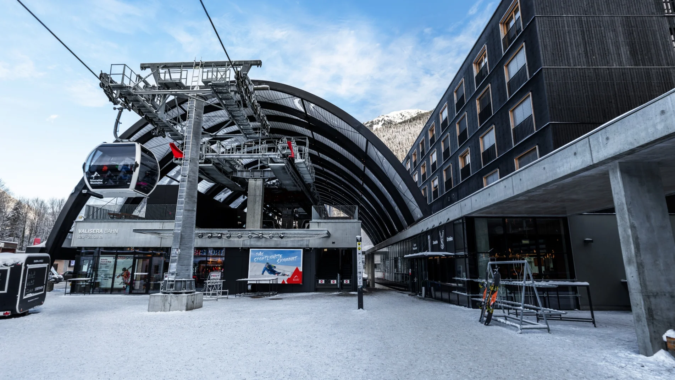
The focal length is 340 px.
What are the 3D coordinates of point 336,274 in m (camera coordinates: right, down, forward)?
(-0.11, 6.82, 27.58)

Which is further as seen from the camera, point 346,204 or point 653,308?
point 346,204

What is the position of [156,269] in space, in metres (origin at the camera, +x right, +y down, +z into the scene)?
(-12.74, 5.60, 24.16)

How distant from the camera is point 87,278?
2353cm

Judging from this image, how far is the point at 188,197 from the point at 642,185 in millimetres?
15482

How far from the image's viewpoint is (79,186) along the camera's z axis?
86.3ft

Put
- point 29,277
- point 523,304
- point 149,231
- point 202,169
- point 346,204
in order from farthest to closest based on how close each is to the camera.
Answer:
point 346,204 → point 202,169 → point 149,231 → point 29,277 → point 523,304

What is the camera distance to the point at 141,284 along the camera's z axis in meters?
23.8

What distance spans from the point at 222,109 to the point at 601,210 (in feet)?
74.4

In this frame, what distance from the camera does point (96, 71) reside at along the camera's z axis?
13.7m

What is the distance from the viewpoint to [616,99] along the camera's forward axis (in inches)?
660

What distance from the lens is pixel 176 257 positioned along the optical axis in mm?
14656

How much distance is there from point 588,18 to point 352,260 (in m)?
19.1

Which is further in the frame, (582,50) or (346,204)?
(346,204)

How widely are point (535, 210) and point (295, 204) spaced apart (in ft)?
101

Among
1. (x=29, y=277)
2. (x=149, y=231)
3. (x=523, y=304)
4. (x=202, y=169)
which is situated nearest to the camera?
(x=523, y=304)

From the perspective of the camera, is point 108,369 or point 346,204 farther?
point 346,204

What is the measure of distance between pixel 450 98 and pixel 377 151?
9.14m

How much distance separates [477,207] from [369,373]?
10.2 m

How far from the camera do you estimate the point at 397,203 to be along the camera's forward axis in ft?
104

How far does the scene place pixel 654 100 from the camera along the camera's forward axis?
19.9ft

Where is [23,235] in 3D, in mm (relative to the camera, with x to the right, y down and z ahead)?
(-50630, 7380, 55312)

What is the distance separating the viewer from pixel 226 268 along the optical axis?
23.8 m
